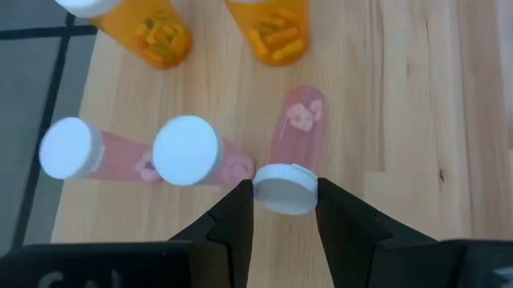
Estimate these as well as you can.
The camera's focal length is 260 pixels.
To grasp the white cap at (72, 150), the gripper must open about 0.027 m.
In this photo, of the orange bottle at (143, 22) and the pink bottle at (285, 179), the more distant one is the orange bottle.
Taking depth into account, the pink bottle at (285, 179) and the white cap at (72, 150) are 0.088 m apart.
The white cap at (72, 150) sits 0.106 m from the camera.
